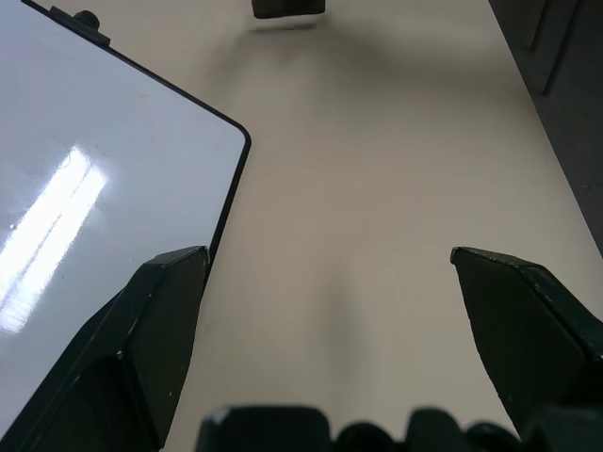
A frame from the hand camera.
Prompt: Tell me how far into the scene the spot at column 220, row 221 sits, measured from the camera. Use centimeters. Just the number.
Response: 21.7

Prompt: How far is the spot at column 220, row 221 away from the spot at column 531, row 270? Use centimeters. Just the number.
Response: 17.1

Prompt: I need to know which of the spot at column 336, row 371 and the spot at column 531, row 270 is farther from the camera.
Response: spot at column 336, row 371

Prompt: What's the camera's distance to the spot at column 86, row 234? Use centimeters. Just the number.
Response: 17.2

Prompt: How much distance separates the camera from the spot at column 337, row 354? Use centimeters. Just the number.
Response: 17.9

